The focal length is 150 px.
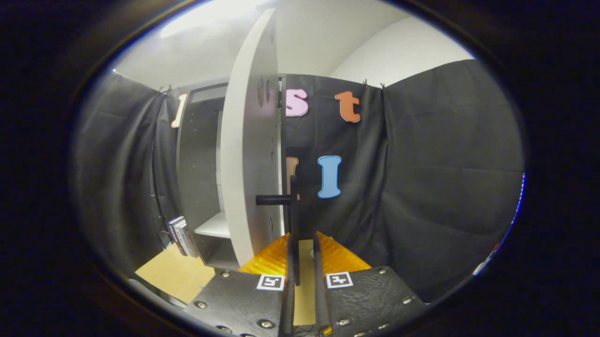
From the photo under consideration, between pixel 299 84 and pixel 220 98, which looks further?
pixel 299 84

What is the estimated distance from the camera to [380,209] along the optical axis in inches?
38.80

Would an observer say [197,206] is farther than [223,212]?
No

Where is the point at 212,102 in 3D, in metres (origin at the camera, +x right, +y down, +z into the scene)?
(-0.356, -0.325, 0.460)

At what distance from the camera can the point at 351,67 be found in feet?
3.987

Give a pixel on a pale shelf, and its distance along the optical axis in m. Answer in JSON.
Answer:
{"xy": [213, 227], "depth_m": 0.496}

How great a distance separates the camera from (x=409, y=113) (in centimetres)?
71.4

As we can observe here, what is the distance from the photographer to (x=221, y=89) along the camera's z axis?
1.361 feet

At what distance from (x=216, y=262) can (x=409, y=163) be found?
1170 millimetres

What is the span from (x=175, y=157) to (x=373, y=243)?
161.4cm

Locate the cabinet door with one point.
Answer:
(251, 154)

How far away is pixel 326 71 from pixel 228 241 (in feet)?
7.614

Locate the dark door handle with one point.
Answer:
(293, 206)

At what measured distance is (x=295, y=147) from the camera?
2.832ft

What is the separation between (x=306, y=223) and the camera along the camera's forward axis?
0.943 metres

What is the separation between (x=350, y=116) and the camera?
88.9 cm

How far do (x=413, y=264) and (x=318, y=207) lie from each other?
2.593 ft

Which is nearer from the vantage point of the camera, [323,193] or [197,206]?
[197,206]

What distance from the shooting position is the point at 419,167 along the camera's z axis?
691mm

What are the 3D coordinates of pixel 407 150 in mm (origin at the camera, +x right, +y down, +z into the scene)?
(635, -172, 772)
